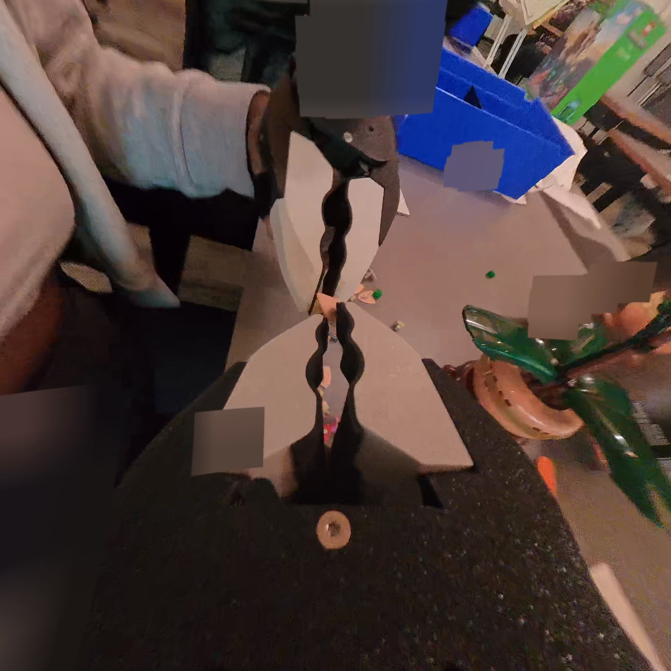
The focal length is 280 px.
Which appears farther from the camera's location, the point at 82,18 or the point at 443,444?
the point at 82,18

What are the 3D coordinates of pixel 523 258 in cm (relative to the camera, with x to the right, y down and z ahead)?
(30.2, -12.5, 45.3)

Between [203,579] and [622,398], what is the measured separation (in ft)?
0.922

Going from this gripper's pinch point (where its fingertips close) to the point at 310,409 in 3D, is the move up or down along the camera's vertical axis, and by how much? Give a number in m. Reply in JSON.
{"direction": "down", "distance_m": 0.031}

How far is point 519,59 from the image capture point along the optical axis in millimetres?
1921

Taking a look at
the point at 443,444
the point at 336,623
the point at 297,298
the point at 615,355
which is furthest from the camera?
the point at 615,355

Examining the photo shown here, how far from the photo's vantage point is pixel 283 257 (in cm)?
14.3

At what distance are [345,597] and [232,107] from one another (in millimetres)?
288

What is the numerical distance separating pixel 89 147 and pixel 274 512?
35.2cm

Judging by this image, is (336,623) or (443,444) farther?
(443,444)

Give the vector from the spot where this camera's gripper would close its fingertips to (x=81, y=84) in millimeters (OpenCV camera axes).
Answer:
(-204, -191, 84)

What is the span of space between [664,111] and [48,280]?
3.751 metres

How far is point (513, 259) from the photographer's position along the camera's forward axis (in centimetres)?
44.1

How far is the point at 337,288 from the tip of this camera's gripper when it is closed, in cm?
1.5

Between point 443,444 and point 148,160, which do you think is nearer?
point 443,444

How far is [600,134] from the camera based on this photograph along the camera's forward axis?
2419mm

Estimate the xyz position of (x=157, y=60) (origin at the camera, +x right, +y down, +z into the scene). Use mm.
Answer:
(-1076, -1660, 1698)

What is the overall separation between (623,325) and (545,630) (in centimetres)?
33.7

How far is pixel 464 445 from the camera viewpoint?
0.221ft

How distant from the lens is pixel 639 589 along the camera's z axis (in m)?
0.228

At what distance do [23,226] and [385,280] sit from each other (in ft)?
0.940

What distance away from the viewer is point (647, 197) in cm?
152.2

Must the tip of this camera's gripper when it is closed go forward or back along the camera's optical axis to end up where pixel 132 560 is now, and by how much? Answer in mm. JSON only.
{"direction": "back", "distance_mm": 94}

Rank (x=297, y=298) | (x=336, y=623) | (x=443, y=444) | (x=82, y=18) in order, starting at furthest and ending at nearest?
(x=82, y=18)
(x=297, y=298)
(x=443, y=444)
(x=336, y=623)

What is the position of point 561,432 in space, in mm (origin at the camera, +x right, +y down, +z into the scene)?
(157, 68, 196)

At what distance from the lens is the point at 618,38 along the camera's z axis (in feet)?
2.098

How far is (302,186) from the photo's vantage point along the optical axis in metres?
0.144
